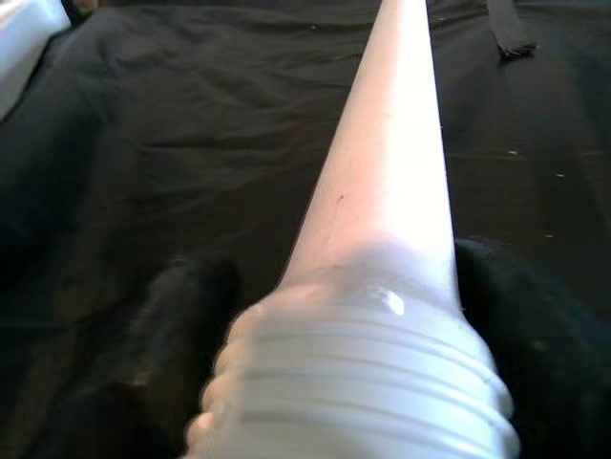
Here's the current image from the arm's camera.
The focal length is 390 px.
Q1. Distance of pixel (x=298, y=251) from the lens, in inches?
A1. 3.4 inches.

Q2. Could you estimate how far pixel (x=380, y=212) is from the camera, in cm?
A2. 8.5 centimeters.

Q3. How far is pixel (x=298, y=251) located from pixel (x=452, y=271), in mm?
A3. 33 millimeters.

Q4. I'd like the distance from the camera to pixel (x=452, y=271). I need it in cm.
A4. 8.1 centimeters.

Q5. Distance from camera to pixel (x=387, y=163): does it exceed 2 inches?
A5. Yes.

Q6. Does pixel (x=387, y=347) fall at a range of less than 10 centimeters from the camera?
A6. Yes.

